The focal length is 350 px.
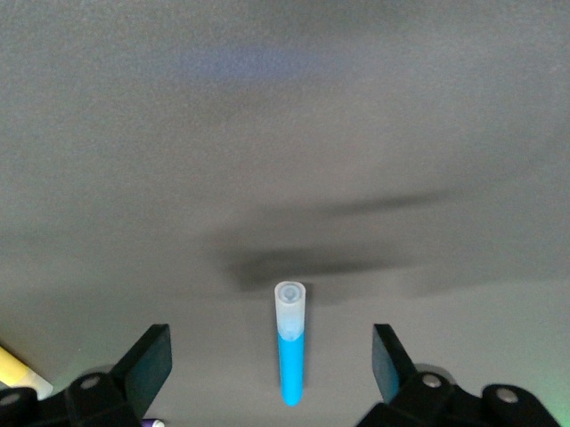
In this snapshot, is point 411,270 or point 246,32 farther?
point 411,270

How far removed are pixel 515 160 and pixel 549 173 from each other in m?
0.01

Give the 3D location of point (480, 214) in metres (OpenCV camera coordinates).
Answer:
(0.078, 0.000, 0.138)

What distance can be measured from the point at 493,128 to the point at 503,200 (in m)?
0.03

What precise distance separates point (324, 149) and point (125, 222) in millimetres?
93

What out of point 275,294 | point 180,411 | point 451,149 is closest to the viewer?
point 451,149

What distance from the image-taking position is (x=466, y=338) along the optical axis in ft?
0.65

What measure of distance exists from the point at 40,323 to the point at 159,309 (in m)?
0.09

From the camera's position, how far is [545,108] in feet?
0.35

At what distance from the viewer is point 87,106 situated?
4.53 inches

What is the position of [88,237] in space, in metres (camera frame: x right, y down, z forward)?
(-0.092, 0.011, 0.158)

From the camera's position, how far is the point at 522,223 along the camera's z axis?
0.459 feet

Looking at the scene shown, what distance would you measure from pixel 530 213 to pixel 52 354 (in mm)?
299

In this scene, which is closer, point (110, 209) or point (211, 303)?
point (110, 209)

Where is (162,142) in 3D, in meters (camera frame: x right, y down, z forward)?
(-0.045, -0.026, 0.123)

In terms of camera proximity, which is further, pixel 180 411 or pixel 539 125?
pixel 180 411

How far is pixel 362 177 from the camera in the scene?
12.9 centimetres

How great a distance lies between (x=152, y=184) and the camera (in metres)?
0.14

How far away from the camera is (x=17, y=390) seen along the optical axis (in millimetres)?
99

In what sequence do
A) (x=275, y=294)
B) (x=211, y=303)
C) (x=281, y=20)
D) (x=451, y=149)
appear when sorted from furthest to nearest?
(x=211, y=303) > (x=275, y=294) > (x=451, y=149) > (x=281, y=20)

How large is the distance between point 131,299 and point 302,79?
152mm

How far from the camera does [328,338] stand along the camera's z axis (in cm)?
20.7

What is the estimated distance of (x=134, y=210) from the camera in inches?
5.73
